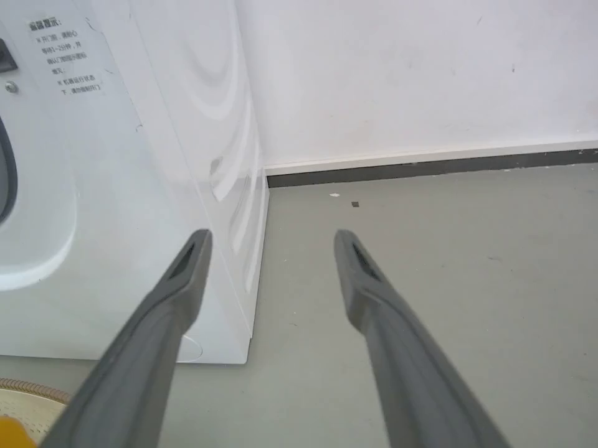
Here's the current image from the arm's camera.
Which of the two, the white wall located at (430, 74) or the spot at (17, 38), is further from the camera?

The white wall located at (430, 74), by depth.

I'd like the distance from the camera to the spot at (469, 239).

The spot at (469, 239) sits about 66.9 cm away.

how far apart the white wall located at (430, 74) and the spot at (248, 40)

Approximately 39.6 cm.

how far away is the spot at (248, 40) from the camera in this shot

Looks like 62.6 cm.

Say which is nearer to the lens: the spot at (282, 175) or the spot at (355, 349).

The spot at (355, 349) is in front.

